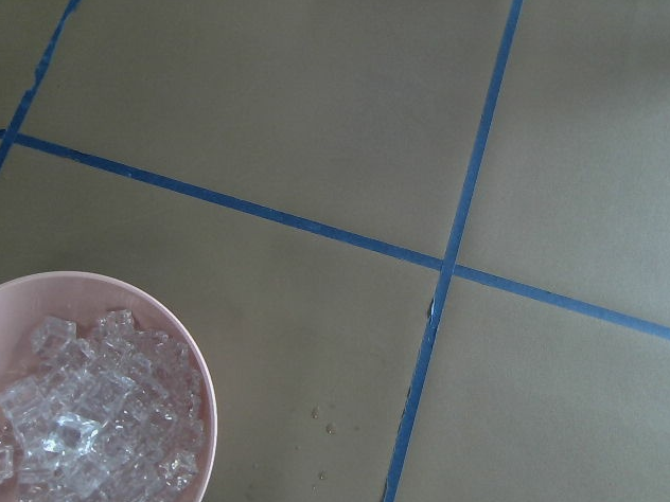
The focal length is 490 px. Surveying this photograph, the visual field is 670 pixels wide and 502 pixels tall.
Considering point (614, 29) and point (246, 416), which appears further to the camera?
point (614, 29)

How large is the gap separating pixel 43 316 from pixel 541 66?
480 mm

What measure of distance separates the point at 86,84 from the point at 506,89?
0.387 m

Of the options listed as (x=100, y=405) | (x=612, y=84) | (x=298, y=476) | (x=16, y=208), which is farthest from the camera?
(x=612, y=84)

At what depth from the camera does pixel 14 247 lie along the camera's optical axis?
0.414 meters

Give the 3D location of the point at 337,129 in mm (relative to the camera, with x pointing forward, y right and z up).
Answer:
(445, 2, 111)

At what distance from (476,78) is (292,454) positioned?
1.221ft

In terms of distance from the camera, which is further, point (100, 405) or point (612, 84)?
point (612, 84)

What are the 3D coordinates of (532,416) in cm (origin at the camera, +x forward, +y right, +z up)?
(40.5, 16.3, -13.7)

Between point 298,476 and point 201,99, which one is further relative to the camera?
point 201,99

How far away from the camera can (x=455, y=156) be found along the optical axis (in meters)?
0.445

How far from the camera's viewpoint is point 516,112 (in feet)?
1.493

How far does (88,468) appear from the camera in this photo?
1.091 feet

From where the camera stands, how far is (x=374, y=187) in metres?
0.436

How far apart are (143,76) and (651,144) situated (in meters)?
0.475

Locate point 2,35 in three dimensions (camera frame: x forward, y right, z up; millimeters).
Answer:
(451, -308, 200)

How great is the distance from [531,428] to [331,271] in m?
0.210

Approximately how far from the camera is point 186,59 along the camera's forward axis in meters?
0.453

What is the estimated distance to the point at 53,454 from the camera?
32.9 cm

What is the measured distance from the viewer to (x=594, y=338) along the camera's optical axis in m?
0.419

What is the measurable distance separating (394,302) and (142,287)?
8.39 inches

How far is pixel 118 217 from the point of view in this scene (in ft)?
1.386

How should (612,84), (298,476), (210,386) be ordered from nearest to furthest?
(210,386) → (298,476) → (612,84)
